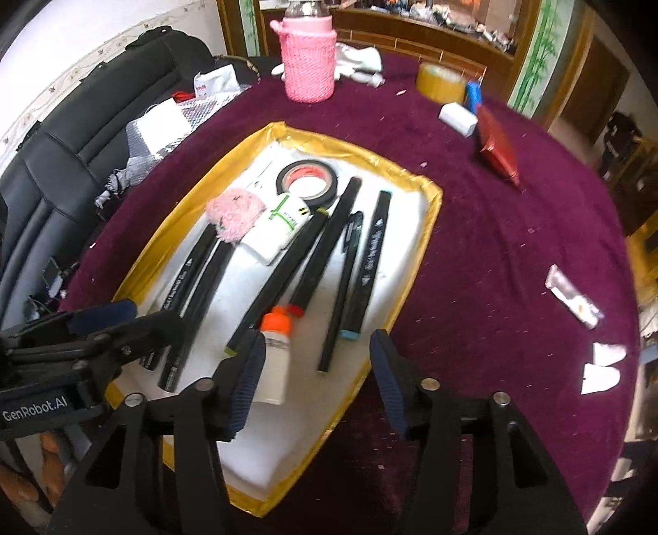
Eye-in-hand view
In this image, which is closer: pixel (136, 208) or pixel (353, 403)?
a) pixel (353, 403) b) pixel (136, 208)
Answer: a
which is nearer, pixel (198, 367) or pixel (162, 205)
a) pixel (198, 367) b) pixel (162, 205)
Answer: a
Can you tell how far pixel (235, 361) is from the camera?
a) 9.2 cm b) 4.4 cm
Answer: a
